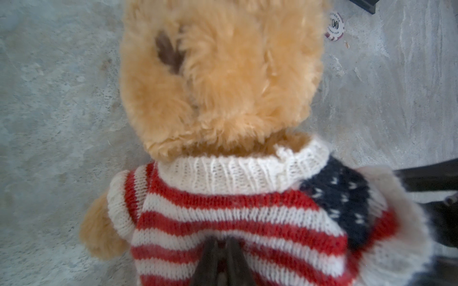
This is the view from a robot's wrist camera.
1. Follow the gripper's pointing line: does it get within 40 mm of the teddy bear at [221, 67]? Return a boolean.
false
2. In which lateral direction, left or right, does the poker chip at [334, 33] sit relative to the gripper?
My answer: right.
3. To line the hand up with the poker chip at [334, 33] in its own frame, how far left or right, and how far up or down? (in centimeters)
Shift 15.9 cm right and 12.6 cm up.
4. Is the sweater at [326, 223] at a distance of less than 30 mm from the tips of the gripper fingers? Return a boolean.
false
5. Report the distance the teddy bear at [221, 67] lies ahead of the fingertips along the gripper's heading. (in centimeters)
The teddy bear at [221, 67] is 1.1 cm ahead.
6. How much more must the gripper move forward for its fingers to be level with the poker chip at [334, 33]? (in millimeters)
Close to 200 mm.
